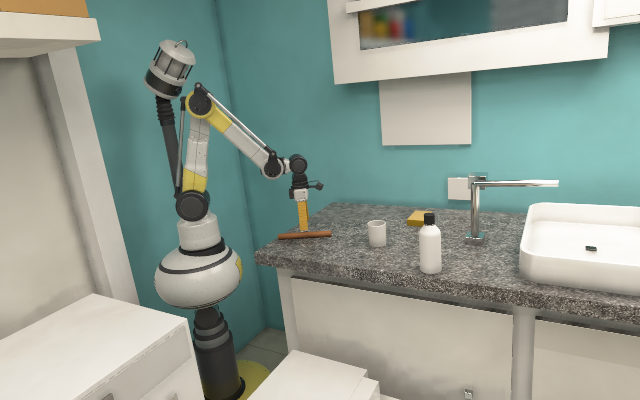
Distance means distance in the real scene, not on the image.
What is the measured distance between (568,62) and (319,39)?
105.3 cm

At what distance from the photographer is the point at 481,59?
1.56m

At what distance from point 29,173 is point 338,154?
1.29m

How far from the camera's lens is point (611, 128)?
1526mm

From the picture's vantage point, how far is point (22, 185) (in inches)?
55.59

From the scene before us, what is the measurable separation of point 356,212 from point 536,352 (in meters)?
0.94

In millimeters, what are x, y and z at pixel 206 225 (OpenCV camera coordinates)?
(-425, 96, 1558)

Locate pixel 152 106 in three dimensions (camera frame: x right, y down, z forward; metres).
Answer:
(-0.767, -0.428, 1.904)

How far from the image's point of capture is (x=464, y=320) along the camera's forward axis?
1355mm

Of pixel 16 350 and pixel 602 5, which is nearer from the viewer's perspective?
pixel 16 350

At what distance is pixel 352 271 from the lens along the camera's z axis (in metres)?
1.42

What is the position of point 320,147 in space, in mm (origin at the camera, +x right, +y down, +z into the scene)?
(3, -272, 2150)

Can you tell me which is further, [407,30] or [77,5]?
[407,30]

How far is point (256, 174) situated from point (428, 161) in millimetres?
1007

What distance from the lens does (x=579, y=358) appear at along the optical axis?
121.2cm

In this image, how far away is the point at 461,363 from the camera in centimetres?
140.7

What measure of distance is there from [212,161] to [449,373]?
1.54 metres

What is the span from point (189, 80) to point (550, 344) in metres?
1.89

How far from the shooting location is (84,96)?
148.0 centimetres

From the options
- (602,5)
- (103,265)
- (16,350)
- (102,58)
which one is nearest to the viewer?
(16,350)

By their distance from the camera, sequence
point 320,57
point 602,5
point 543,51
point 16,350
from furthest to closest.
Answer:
point 320,57 → point 543,51 → point 602,5 → point 16,350

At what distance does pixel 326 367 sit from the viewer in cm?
152.2
